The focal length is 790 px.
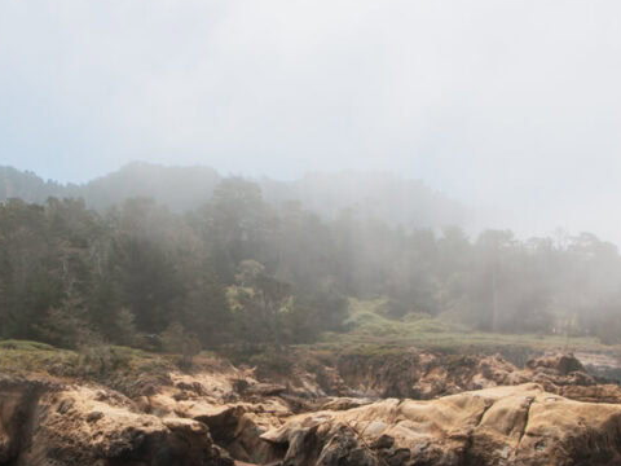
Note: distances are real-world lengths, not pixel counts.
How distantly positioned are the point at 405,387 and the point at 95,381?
40.9 meters

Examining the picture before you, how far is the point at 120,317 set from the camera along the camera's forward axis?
59.3 m

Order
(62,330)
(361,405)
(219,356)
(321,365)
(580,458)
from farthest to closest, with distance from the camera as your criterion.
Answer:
(321,365)
(219,356)
(62,330)
(361,405)
(580,458)

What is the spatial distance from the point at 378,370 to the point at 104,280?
27672mm

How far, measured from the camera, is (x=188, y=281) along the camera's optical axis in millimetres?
73477

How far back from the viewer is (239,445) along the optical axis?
113 feet

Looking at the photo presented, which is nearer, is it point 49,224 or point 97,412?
point 97,412

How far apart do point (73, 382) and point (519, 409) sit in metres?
16.4

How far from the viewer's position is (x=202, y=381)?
45.6m

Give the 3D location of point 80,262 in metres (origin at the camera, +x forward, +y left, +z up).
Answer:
(66.45, 19.84, -2.50)

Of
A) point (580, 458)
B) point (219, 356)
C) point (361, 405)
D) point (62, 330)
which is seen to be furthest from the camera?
point (219, 356)

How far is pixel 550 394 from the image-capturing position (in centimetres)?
2851

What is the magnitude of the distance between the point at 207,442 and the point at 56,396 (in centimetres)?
701

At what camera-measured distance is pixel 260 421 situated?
117ft

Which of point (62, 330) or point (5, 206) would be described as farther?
point (5, 206)

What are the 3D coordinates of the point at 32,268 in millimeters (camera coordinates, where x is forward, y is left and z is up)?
(65340, 23751, -3003)

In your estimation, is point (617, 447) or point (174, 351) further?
point (174, 351)

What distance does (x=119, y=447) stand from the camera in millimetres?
22612

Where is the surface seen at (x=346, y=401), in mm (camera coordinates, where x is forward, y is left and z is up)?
(37008, -1632, -7971)

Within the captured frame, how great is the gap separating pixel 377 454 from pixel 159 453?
8.61 m

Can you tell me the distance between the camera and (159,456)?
22.4m

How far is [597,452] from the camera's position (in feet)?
81.2

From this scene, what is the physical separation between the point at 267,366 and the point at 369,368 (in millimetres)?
13818
